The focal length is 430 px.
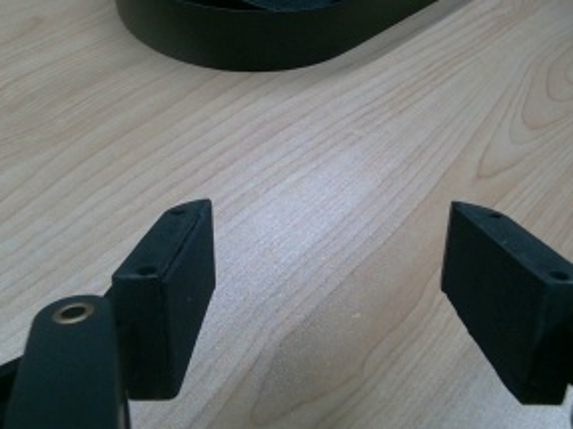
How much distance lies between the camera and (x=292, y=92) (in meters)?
0.203

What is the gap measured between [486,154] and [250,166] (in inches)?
4.01

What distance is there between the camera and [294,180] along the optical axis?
0.171m

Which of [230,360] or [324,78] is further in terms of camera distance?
[324,78]

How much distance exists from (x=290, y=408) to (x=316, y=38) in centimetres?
16.3

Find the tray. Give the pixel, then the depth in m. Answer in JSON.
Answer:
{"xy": [264, 44], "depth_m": 0.200}

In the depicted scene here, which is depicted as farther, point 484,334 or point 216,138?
point 216,138

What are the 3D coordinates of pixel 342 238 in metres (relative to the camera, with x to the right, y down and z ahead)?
(0.020, 0.009, 0.156)

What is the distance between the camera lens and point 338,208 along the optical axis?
0.537 feet

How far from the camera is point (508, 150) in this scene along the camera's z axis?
18.9cm

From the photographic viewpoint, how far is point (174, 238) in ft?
0.265

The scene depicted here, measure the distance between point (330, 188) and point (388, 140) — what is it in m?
0.040

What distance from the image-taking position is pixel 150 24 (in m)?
0.206

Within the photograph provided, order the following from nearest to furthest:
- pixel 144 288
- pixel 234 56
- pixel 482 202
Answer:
pixel 144 288 < pixel 482 202 < pixel 234 56

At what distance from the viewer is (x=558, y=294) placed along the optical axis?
0.067 metres

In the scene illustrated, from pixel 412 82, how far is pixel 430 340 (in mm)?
132

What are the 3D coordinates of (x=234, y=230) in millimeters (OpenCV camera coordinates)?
(-18, 6, 155)

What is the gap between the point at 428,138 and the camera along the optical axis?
19.0 centimetres
